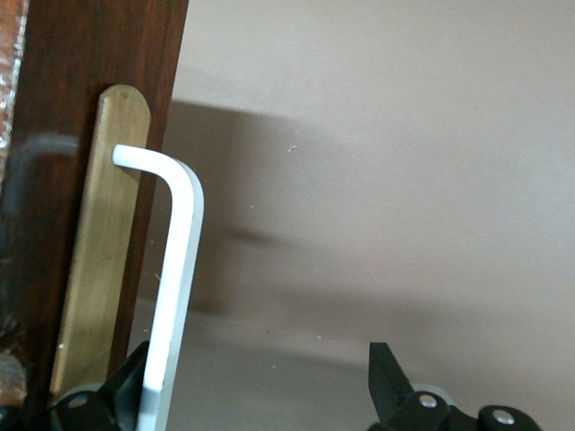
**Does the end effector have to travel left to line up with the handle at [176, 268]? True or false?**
true

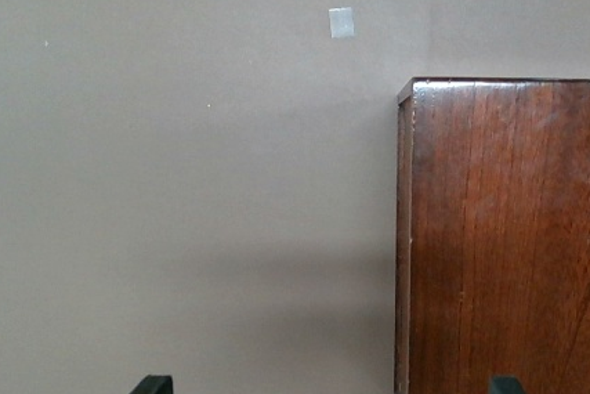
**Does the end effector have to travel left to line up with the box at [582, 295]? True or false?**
false

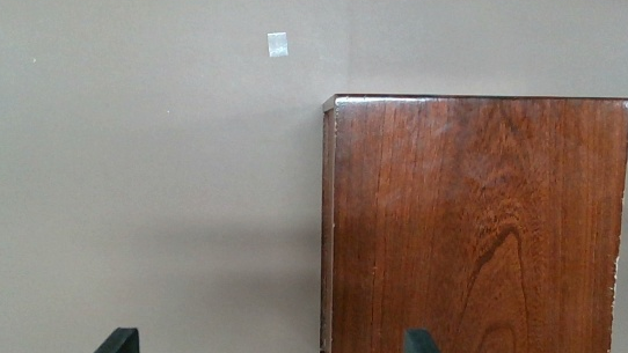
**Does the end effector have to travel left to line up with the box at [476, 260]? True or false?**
false

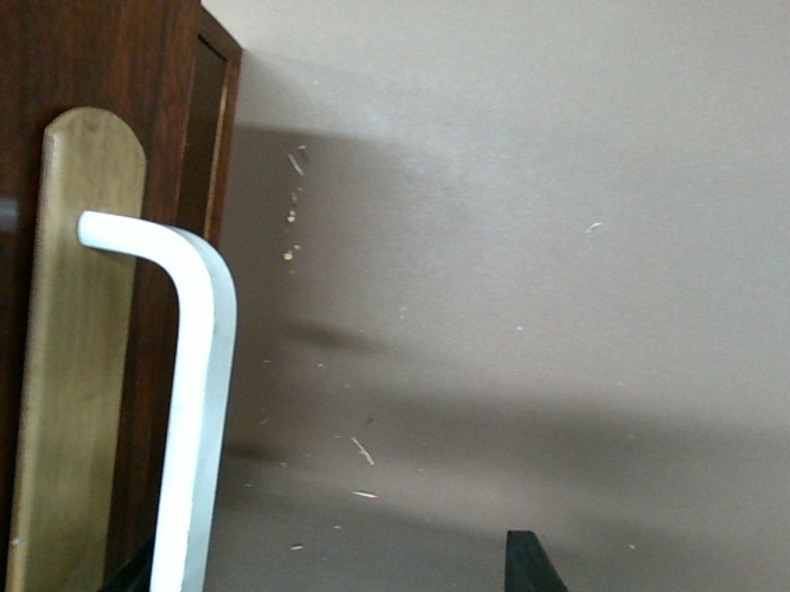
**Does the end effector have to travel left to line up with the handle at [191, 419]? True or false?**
true

